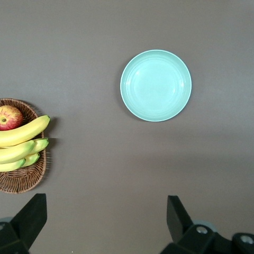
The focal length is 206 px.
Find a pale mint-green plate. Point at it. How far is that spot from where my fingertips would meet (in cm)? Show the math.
Where the fingertips would meet: pixel (107, 206), depth ≈ 16.4 cm
Pale mint-green plate: pixel (156, 85), depth ≈ 59.2 cm
Ahead = object depth - fingertip depth = 59.2 - 16.4 = 42.8 cm
Right of the fingertips ≈ 11.5 cm
Down from the fingertips ≈ -18.9 cm
Total distance = sqrt(ahead^2 + right^2 + down^2) = sqrt(42.8^2 + 11.5^2 + (-18.9)^2) = 48.2 cm
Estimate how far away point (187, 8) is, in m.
0.574
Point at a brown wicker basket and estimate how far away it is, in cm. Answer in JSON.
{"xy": [16, 180], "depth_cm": 61.5}
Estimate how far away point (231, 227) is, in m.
0.632
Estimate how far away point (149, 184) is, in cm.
62.3
